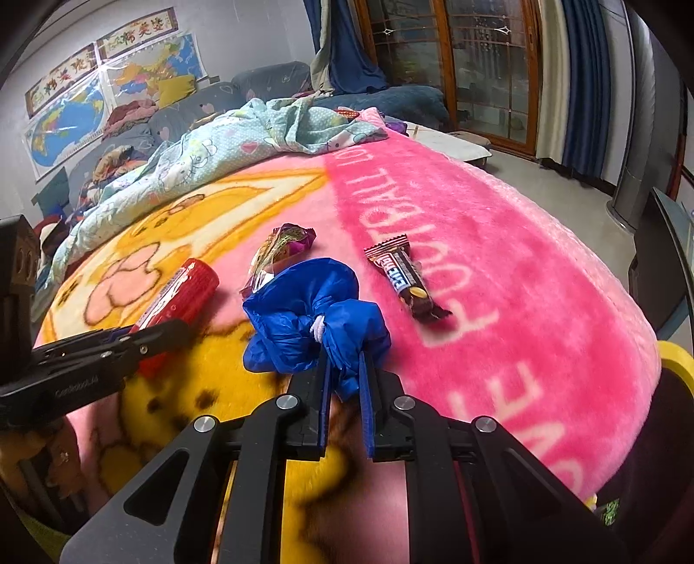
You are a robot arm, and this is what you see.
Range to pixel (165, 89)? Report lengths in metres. 1.585 metres
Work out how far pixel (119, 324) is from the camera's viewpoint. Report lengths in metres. 0.195 metres
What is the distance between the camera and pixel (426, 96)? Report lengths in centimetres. 158.8 centimetres
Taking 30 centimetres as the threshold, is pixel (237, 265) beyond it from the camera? no
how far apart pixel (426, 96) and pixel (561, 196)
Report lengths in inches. 48.2 inches
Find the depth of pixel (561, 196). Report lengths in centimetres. 115.6 centimetres
